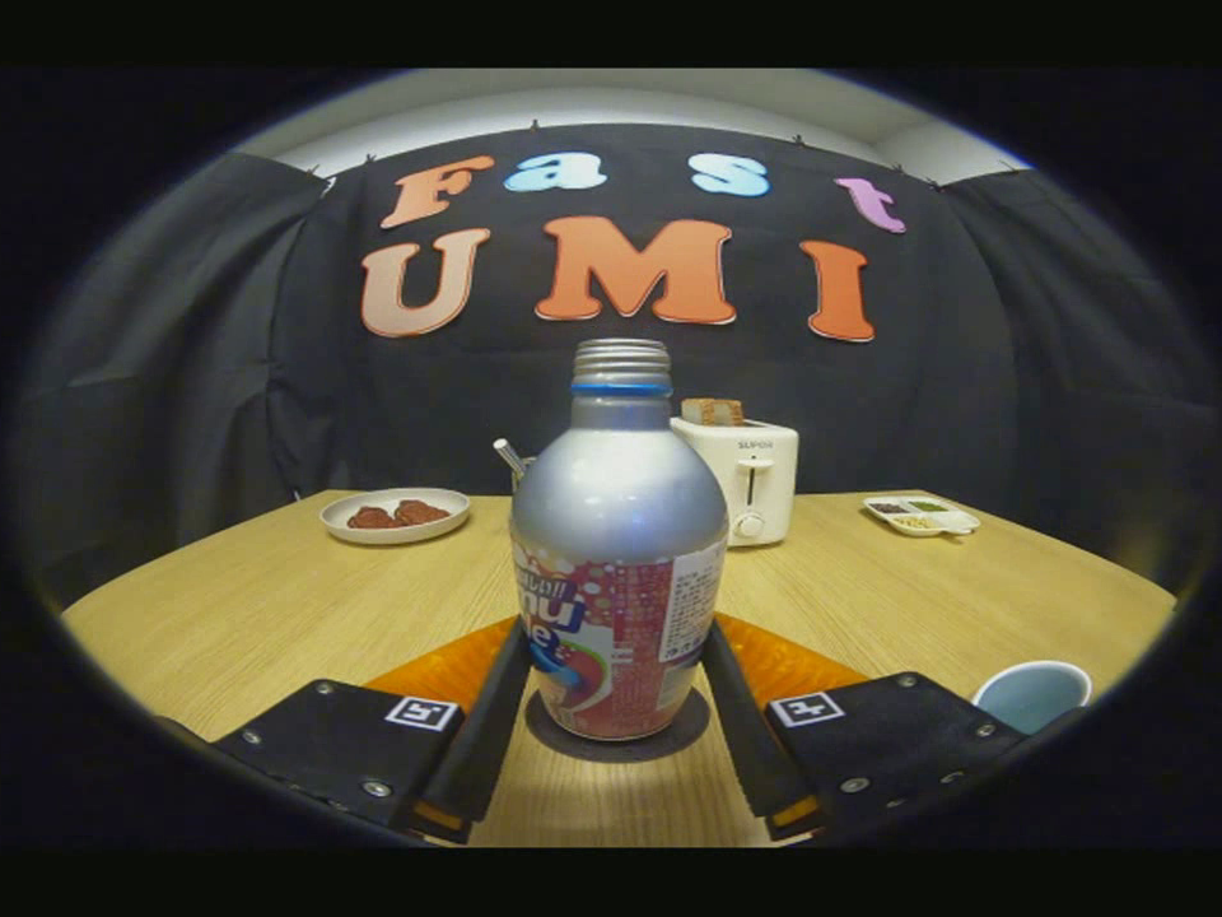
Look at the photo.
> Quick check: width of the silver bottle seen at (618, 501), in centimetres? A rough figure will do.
6 centimetres
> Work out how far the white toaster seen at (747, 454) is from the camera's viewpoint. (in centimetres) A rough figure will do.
42 centimetres
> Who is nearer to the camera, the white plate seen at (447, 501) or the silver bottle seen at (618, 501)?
the silver bottle
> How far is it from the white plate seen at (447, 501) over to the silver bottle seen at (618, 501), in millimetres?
518 millimetres
